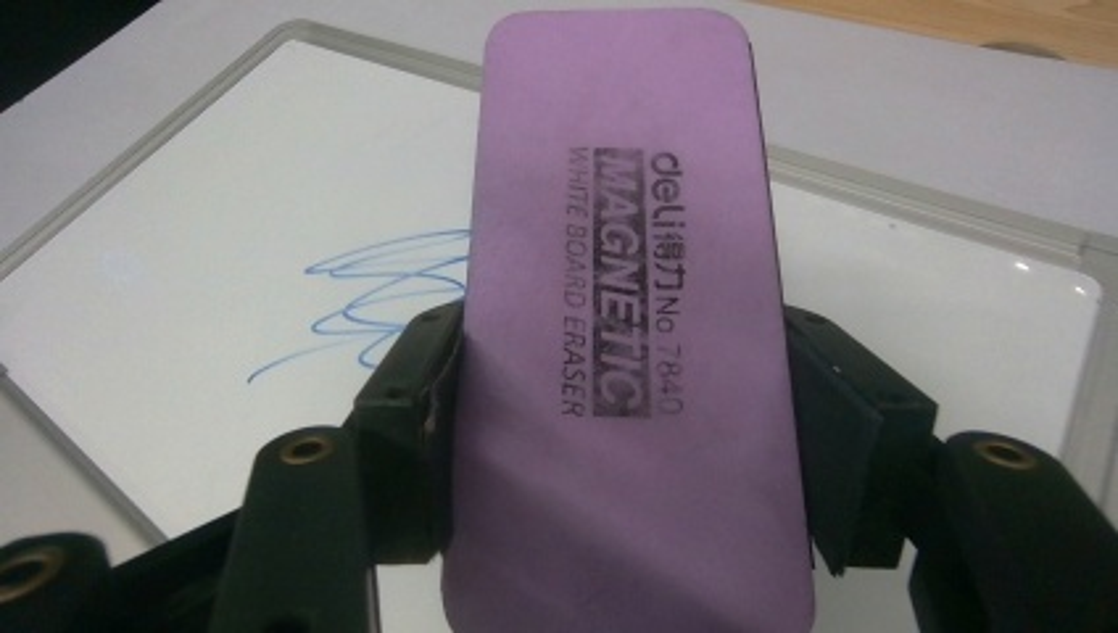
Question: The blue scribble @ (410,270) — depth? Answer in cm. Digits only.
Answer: 23.9

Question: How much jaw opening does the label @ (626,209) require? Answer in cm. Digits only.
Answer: 1.8

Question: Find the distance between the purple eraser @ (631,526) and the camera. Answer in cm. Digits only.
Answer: 7.8

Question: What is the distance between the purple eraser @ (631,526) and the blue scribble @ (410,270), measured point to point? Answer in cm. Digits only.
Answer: 18.3

